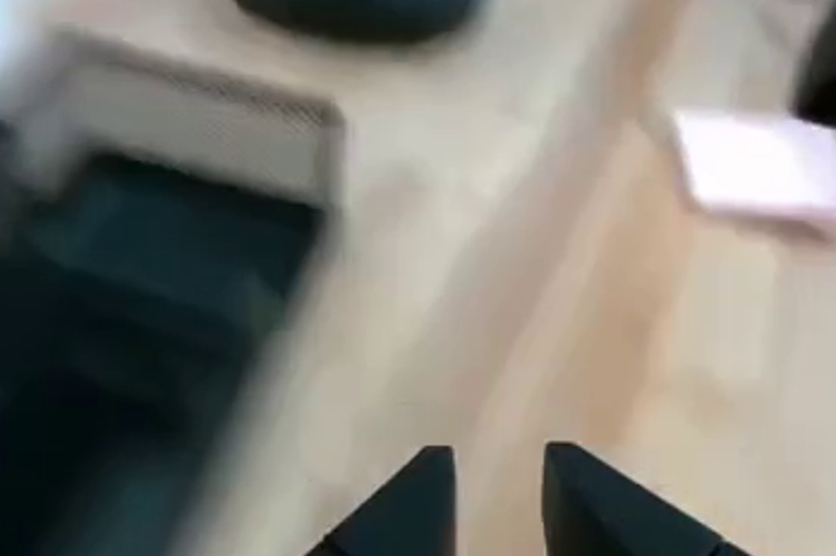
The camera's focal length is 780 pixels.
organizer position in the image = <130, 269>
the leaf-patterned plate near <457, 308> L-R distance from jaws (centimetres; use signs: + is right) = leaf-patterned plate not found
